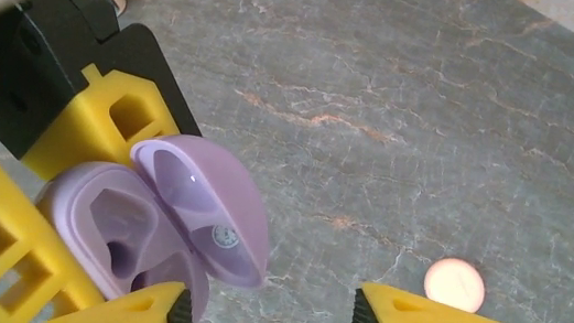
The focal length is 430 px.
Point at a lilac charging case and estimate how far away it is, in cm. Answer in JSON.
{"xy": [177, 218], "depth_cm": 10.6}
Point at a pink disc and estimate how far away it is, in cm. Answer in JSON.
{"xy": [455, 284], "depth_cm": 36.9}
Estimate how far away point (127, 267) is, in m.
0.096
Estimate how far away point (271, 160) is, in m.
0.448
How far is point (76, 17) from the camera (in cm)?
9.3
